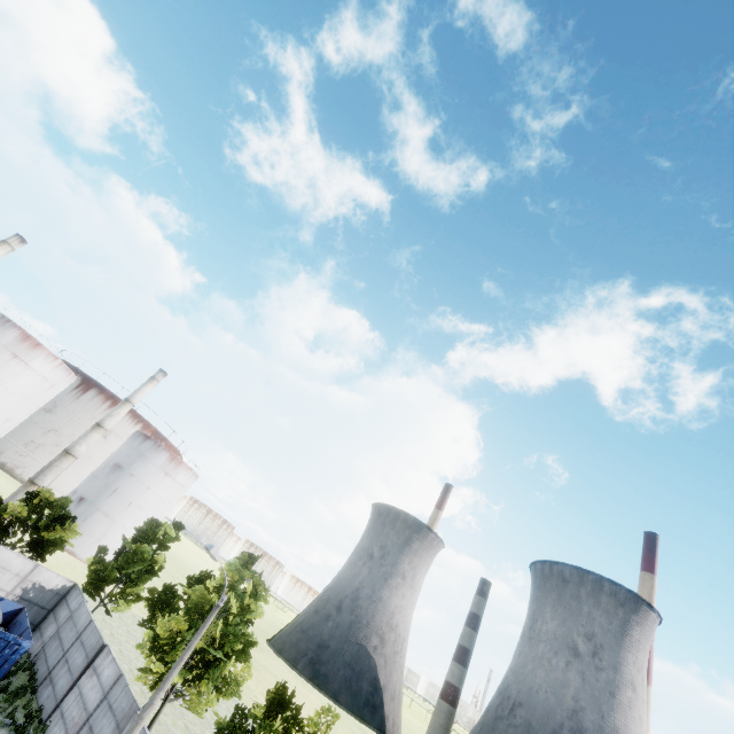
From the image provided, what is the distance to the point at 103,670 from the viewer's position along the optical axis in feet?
62.0

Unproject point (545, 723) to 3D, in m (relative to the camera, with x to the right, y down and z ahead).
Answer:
(29.67, 59.25, 61.06)

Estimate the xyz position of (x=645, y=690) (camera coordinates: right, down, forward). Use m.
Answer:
(50.39, 58.71, 66.50)

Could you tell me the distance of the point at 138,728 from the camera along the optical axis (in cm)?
1433

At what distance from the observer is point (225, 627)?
1978cm

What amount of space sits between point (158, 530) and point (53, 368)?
33.2 metres

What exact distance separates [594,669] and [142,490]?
271 ft

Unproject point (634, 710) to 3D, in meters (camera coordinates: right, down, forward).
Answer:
(45.72, 58.64, 62.66)

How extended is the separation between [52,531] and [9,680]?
31.7 feet

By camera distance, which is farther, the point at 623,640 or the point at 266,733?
the point at 623,640

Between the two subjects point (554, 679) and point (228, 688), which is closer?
point (228, 688)

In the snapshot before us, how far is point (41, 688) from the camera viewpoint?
2003cm

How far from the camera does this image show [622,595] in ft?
234

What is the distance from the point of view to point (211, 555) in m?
16.5

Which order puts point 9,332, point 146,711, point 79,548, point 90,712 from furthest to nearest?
point 79,548, point 9,332, point 90,712, point 146,711

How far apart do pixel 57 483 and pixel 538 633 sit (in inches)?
4033

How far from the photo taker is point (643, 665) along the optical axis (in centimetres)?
6800

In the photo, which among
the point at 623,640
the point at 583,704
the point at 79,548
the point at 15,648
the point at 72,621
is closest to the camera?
the point at 15,648

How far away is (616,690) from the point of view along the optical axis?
63.2 metres

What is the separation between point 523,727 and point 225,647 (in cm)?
7108

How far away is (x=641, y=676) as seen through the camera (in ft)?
219

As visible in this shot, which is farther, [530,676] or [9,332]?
[530,676]

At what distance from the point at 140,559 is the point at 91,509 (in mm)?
32298
